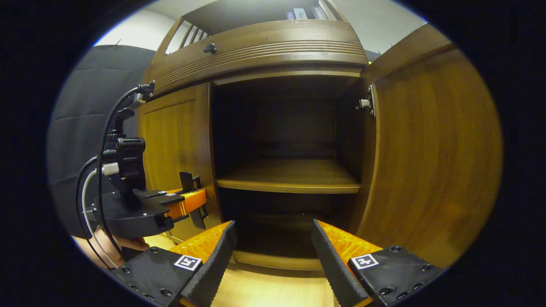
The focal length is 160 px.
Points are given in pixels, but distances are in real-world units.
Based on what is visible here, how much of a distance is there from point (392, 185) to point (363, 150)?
110mm

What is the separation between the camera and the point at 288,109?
547 millimetres

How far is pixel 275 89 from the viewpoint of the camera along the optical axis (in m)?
0.322

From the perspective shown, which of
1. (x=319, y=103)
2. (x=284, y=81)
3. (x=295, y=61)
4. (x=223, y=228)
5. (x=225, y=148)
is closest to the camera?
(x=223, y=228)

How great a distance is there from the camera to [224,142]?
327 mm

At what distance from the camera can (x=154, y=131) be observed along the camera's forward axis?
25.8 centimetres

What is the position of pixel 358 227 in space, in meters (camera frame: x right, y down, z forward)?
(0.157, 0.153, 0.219)

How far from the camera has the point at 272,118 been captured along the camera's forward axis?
22.05 inches

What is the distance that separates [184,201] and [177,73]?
0.925 feet

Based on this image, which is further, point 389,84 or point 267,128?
point 267,128

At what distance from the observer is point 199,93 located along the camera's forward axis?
23.1 cm

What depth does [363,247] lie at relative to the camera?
0.251 feet

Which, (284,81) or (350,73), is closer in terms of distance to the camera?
(350,73)

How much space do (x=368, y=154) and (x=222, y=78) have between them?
0.949 feet

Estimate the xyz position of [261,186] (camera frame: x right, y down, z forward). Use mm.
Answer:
(-20, 63, 252)

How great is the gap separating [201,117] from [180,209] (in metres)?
0.173

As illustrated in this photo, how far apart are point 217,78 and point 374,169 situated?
0.310 meters

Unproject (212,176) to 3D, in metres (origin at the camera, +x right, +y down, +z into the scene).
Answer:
(-0.106, 0.045, 0.254)

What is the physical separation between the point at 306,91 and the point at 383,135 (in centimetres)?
23.6

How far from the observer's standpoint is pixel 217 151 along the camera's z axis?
0.927 ft

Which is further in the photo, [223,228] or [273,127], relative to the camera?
[273,127]

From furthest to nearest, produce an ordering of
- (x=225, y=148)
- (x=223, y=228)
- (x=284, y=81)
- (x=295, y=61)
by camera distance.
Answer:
(x=225, y=148)
(x=284, y=81)
(x=295, y=61)
(x=223, y=228)

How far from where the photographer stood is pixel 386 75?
0.136 meters
